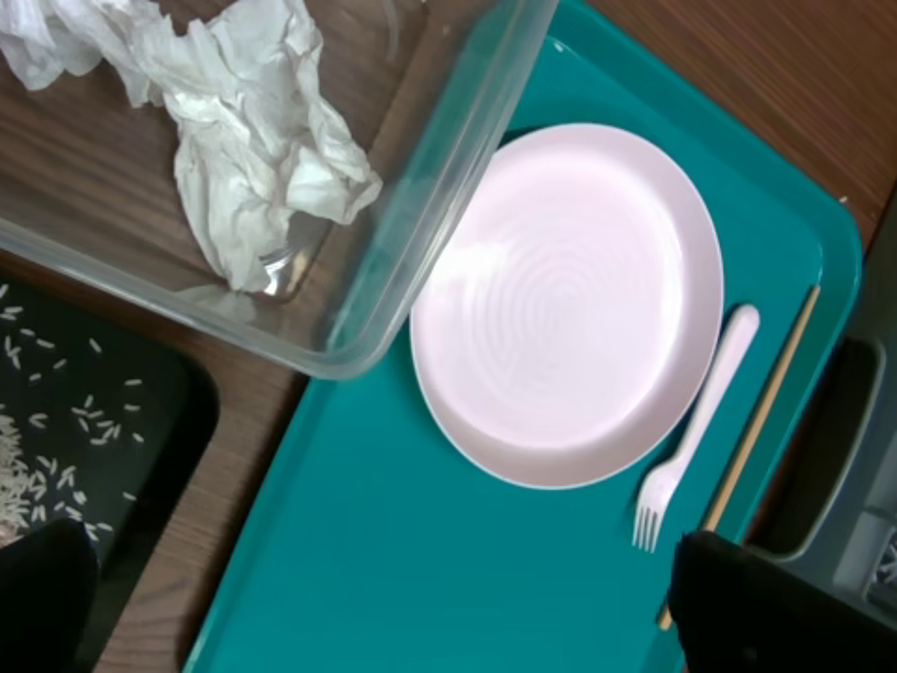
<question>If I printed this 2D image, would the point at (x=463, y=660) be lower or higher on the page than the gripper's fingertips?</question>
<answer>Lower</answer>
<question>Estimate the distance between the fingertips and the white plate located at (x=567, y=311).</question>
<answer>25.7cm</answer>
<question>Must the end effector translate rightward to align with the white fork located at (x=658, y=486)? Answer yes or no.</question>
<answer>Yes</answer>
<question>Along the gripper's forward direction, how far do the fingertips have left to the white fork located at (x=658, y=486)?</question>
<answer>21.6cm</answer>
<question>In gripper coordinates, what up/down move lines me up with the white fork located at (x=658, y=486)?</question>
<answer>Down by 16.7cm</answer>
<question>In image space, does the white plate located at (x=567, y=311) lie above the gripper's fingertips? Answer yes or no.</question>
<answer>Yes</answer>
